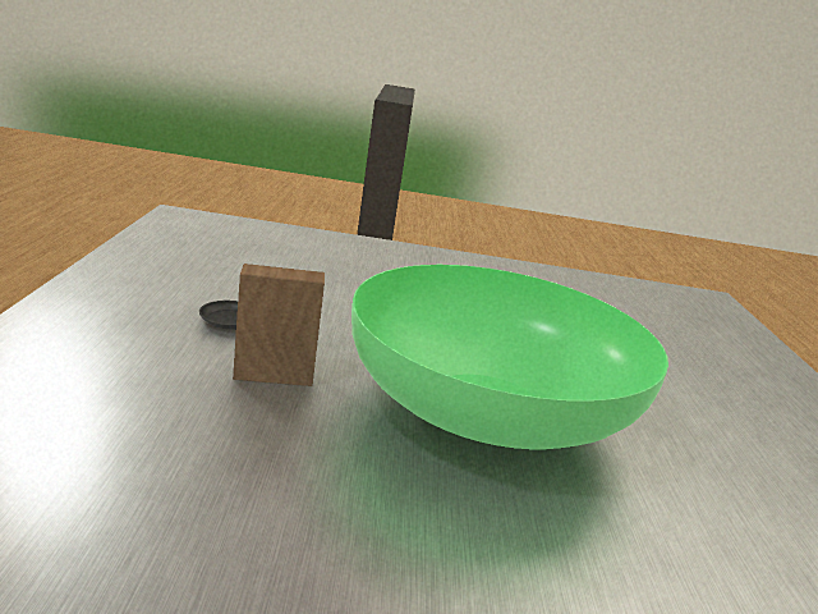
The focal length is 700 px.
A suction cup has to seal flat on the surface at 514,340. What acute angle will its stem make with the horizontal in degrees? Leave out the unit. 56
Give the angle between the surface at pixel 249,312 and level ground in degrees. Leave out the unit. 90
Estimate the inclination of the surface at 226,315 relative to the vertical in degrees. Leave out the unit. 89
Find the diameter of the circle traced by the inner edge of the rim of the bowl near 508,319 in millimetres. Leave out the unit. 245
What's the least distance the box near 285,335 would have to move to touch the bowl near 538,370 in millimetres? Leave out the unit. 23
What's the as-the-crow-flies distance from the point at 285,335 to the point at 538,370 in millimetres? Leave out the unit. 233
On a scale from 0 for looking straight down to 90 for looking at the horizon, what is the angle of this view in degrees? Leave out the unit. 68
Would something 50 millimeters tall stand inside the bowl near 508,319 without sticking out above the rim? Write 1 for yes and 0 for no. 1
